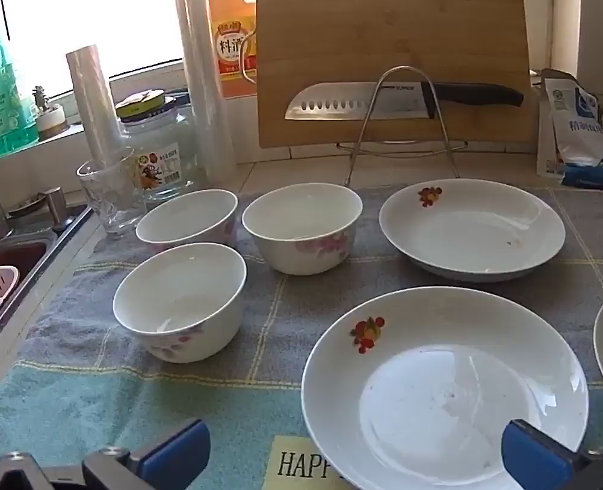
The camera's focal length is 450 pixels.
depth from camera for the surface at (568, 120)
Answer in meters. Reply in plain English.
The depth of the surface at (568, 120) is 0.525 meters.
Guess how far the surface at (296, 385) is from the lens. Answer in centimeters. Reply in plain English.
Measured from the camera, the surface at (296, 385) is 31.4 centimeters away.
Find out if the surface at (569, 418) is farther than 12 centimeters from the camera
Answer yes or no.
yes
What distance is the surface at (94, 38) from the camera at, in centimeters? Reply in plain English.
Seen from the camera, the surface at (94, 38) lies at a depth of 77.6 centimeters.
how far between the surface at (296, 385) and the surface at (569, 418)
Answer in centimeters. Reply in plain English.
The Euclidean distance from the surface at (296, 385) to the surface at (569, 418) measures 19.1 centimeters.
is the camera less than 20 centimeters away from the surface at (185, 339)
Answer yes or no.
no
